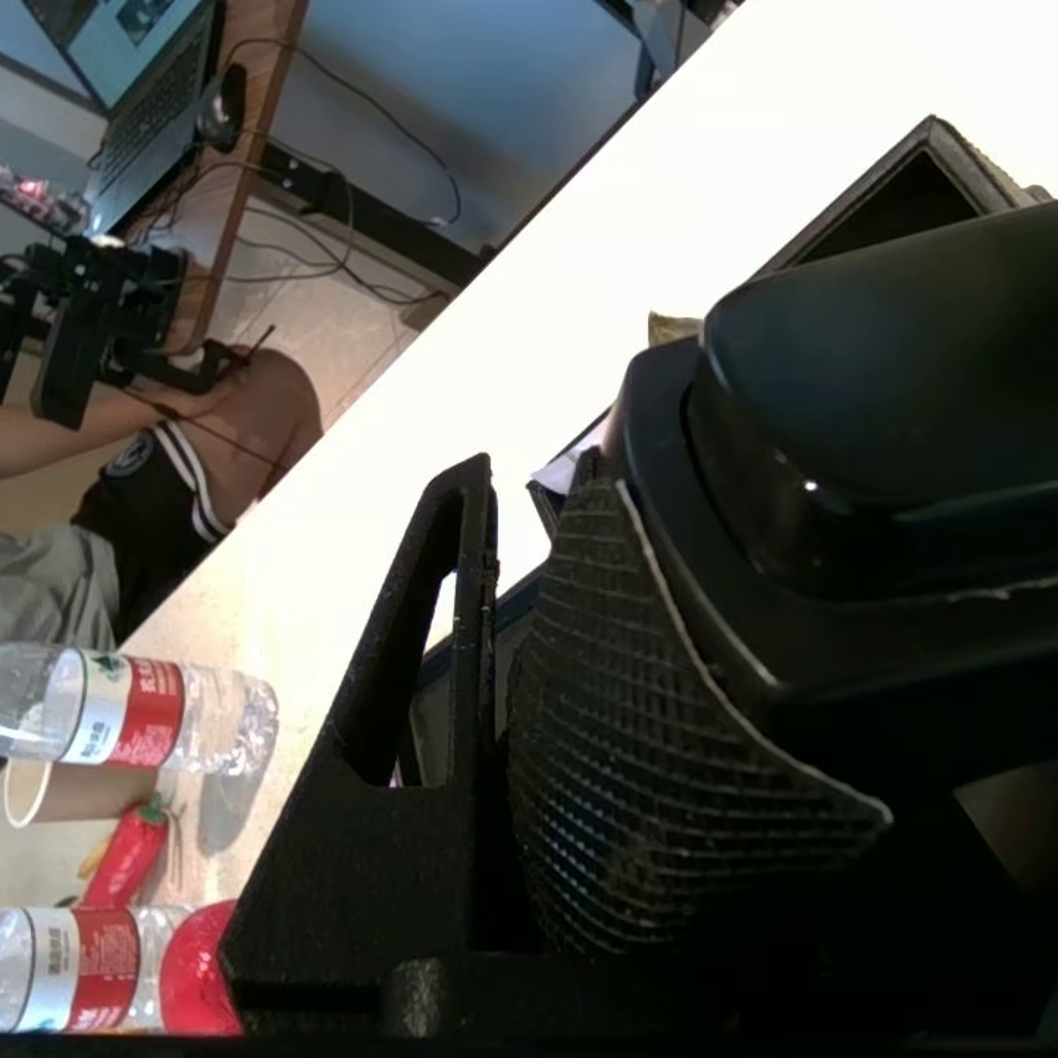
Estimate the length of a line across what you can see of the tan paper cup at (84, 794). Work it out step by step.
Actual span: about 10.0 cm
Opposite edges: (3, 794), (150, 794)
Span in the image = 150 - 3 = 147 px
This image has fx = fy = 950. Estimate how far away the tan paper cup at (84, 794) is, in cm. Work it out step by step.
Distance = focal length * actual span / span in the image = 950 * 10.0 / 147 = 64.6 cm
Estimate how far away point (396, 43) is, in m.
1.648
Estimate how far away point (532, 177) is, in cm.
191.6
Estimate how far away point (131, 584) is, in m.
1.275
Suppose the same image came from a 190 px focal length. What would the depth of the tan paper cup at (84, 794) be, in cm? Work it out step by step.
Distance = focal length * actual span / span in the image = 190 * 10.0 / 147 = 12.9 cm
